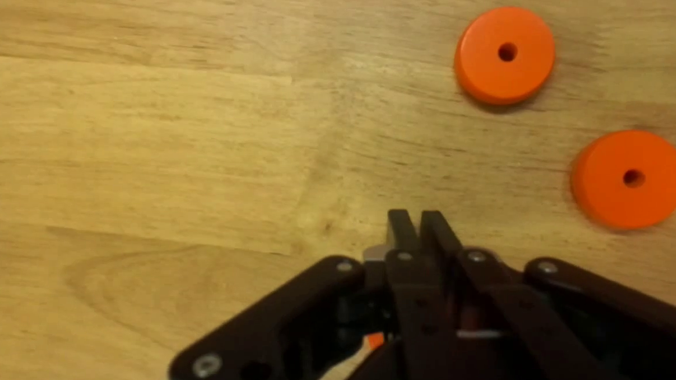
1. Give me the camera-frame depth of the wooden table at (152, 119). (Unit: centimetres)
19.0
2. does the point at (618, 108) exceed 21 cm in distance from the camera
No.
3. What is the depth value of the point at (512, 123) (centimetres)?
17.1
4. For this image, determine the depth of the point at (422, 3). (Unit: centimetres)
17.5
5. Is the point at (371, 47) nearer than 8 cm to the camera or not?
No.
